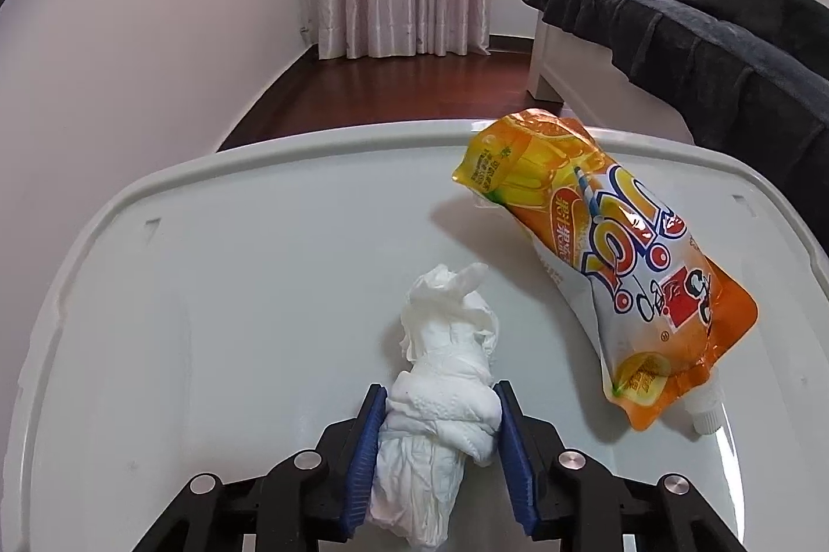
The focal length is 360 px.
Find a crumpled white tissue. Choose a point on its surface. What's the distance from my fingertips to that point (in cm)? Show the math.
Where the fingertips would meet: pixel (440, 403), depth ≈ 13.1 cm
Crumpled white tissue: pixel (439, 396), depth ≈ 9.7 cm
Ahead = object depth - fingertip depth = 9.7 - 13.1 = -3.4 cm
Right of the fingertips ≈ 0.0 cm
Down from the fingertips ≈ -1.1 cm
Distance = sqrt(ahead^2 + right^2 + down^2) = sqrt((-3.4)^2 + 0.0^2 + (-1.1)^2) = 3.6 cm
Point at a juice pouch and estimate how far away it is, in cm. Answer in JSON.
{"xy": [607, 257], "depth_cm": 11.6}
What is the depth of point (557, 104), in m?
1.072
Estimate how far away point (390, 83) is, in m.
1.197
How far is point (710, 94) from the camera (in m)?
0.299
